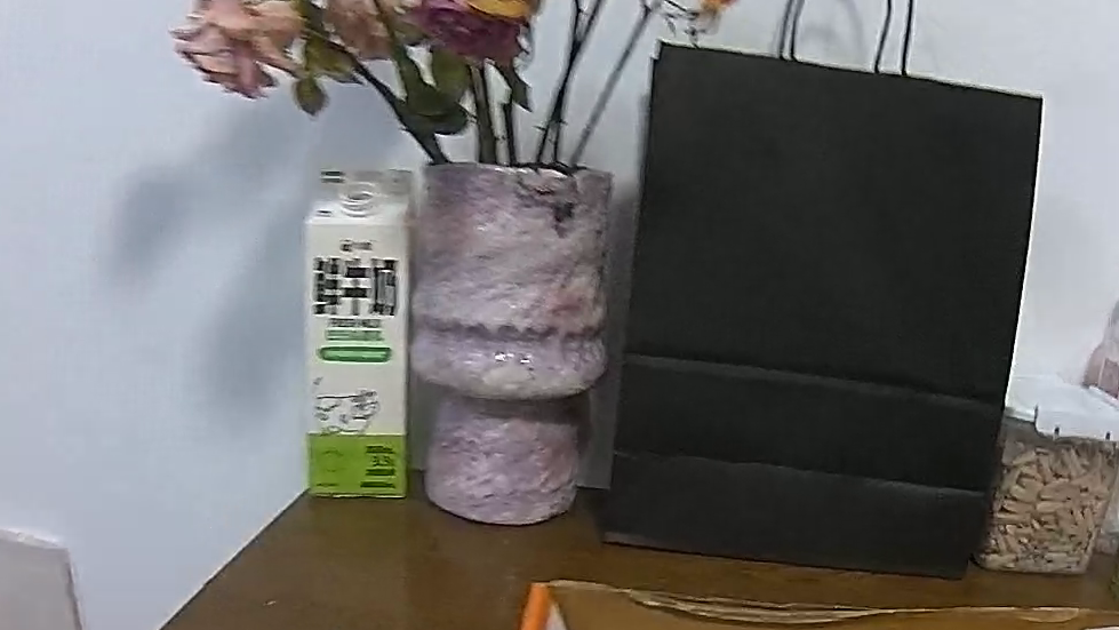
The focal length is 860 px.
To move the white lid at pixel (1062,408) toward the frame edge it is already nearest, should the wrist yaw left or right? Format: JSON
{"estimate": "left"}
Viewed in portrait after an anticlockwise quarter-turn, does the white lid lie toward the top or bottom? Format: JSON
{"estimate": "top"}
